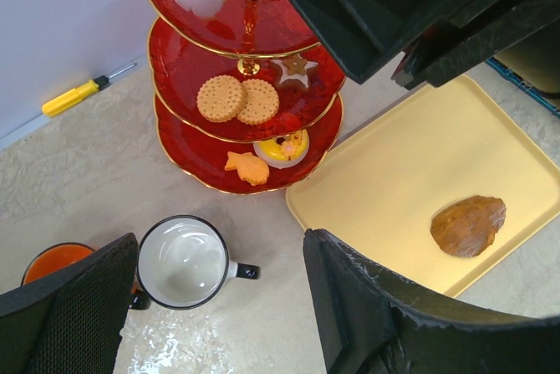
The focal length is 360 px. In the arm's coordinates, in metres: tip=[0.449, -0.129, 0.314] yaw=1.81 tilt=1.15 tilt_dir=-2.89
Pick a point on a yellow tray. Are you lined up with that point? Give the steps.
Yellow tray: pixel (442, 151)
Where the gripper would land if lowered vertically: (243, 271)
Offset right in the picture ≈ 0.255 m
Offset up in the picture ≈ 0.153 m
Picture right, in the arm's axes = (cos(yaw), sin(yaw)) = (cos(1.81), sin(1.81)) = (-0.237, 0.972)
Picture up, in the arm's axes = (-sin(yaw), cos(yaw)) = (-0.972, -0.237)
Move = offset right × picture right + offset up × picture up = 0.255 × (-0.237, 0.972) + 0.153 × (-0.972, -0.237) = (-0.209, 0.212) m
Goal = tip + move = (0.449, -0.129) + (-0.209, 0.212) = (0.240, 0.083) m
Distance to move = √((-0.209)² + 0.212²) = 0.298 m
Lined up (within 0.02 m)? 0.298 ≥ 0.02, so no
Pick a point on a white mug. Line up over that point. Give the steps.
White mug: pixel (186, 267)
Where the gripper would land if lowered vertically: (243, 271)
Offset right in the picture ≈ -0.066 m
Offset up in the picture ≈ 0.008 m
Picture right, in the arm's axes = (cos(yaw), sin(yaw)) = (cos(1.81), sin(1.81)) = (-0.237, 0.972)
Picture up, in the arm's axes = (-sin(yaw), cos(yaw)) = (-0.972, -0.237)
Move = offset right × picture right + offset up × picture up = -0.066 × (-0.237, 0.972) + 0.008 × (-0.972, -0.237) = (0.008, -0.066) m
Goal = tip + move = (0.449, -0.129) + (0.008, -0.066) = (0.457, -0.195) m
Distance to move = √(0.008² + (-0.066)²) = 0.066 m
Already lined up (within 0.02 m)? 0.066 ≥ 0.02, so no
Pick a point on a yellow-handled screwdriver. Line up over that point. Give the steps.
Yellow-handled screwdriver: pixel (71, 98)
Where the gripper would land if lowered vertically: (243, 271)
Offset right in the picture ≈ -0.241 m
Offset up in the picture ≈ 0.237 m
Picture right, in the arm's axes = (cos(yaw), sin(yaw)) = (cos(1.81), sin(1.81)) = (-0.237, 0.972)
Picture up, in the arm's axes = (-sin(yaw), cos(yaw)) = (-0.972, -0.237)
Move = offset right × picture right + offset up × picture up = -0.241 × (-0.237, 0.972) + 0.237 × (-0.972, -0.237) = (-0.173, -0.290) m
Goal = tip + move = (0.449, -0.129) + (-0.173, -0.290) = (0.276, -0.419) m
Distance to move = √((-0.173)² + (-0.290)²) = 0.338 m
Already lined up (within 0.02 m)? 0.338 ≥ 0.02, so no
